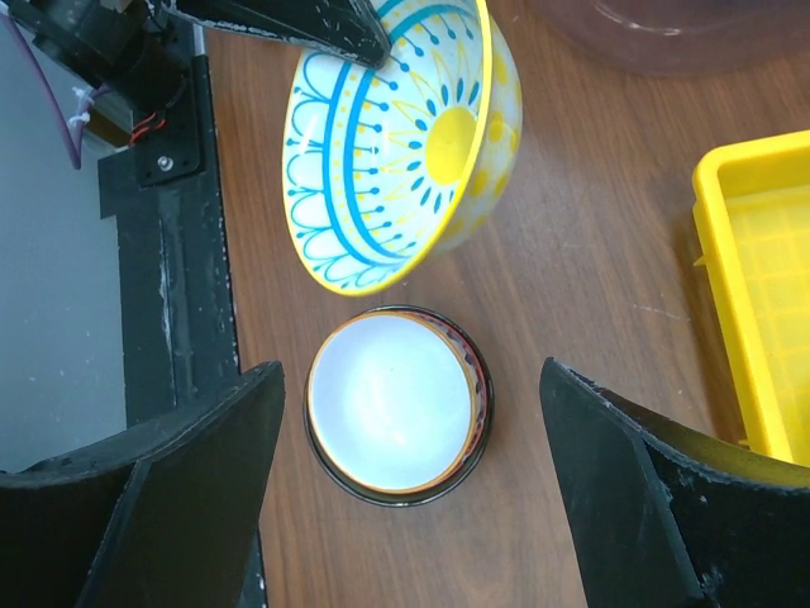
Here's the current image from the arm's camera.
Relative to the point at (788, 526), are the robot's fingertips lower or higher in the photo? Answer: higher
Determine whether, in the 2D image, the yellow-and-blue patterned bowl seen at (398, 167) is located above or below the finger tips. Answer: above
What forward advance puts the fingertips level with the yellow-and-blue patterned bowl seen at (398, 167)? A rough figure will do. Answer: ~0.11 m
